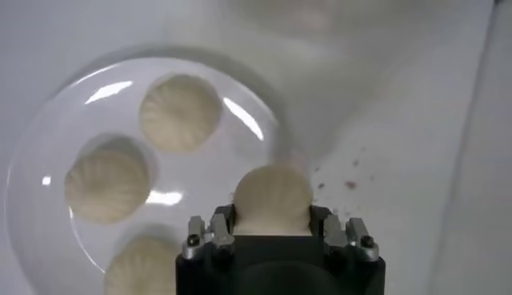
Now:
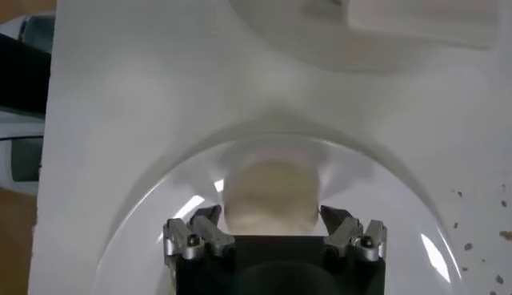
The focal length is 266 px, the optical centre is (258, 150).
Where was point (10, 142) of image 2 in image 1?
out of view
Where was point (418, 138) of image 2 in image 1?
[311, 99]
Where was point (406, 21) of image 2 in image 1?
out of view
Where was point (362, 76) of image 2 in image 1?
[282, 38]
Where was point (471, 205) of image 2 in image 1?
[333, 158]
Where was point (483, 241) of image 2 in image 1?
[333, 185]
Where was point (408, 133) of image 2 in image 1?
[304, 93]
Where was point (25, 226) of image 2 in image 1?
out of view
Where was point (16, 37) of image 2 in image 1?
out of view
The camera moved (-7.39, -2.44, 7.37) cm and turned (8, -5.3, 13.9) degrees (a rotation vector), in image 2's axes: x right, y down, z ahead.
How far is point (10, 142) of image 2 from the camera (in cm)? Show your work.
In image 1: out of view, so can't triangulate
Estimated depth ≈ 74.4 cm
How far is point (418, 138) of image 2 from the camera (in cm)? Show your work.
In image 1: (311, 99)
Lens distortion: small
Corrected for the turn = (311, 99) rotated by (-8, 5.3, -13.9) degrees = (326, 122)
Disparity in x = 326 - 418 = -92 px
Pixels from centre = 326 - 258 = 68 px
Depth = (focal length * move right - pixels from centre * move ahead) / disparity = (266 * (-7.39) - 68 * 7.37) / (-92) = (-1965.74 - 501.16) / (-92) = -2466.9 / (-92) = 26.8 cm
